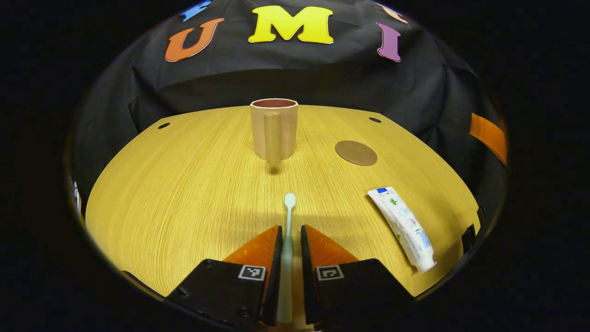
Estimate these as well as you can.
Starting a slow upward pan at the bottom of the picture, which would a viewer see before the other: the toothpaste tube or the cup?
the toothpaste tube
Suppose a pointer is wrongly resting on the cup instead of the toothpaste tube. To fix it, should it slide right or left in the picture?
right
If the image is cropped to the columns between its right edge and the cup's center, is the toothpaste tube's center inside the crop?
yes
